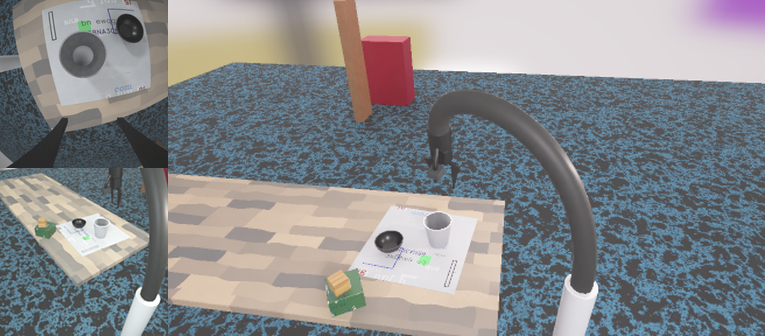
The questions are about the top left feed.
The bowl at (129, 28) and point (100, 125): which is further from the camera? point (100, 125)
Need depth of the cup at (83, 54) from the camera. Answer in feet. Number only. 0.8
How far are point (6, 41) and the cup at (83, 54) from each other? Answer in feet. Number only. 4.6
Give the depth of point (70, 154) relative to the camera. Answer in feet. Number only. 4.9
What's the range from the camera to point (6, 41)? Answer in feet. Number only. 2.8
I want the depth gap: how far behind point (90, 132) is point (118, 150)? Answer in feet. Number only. 0.7
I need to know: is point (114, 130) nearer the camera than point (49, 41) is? no
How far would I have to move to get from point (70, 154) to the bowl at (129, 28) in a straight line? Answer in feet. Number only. 7.1
